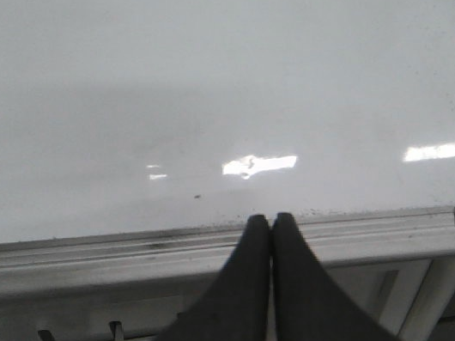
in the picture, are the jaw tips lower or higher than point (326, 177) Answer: lower
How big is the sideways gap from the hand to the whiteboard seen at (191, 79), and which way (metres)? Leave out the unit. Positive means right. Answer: -0.036
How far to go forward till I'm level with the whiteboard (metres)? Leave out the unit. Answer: 0.088
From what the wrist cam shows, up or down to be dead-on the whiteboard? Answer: up
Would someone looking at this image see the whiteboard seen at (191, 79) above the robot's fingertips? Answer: yes
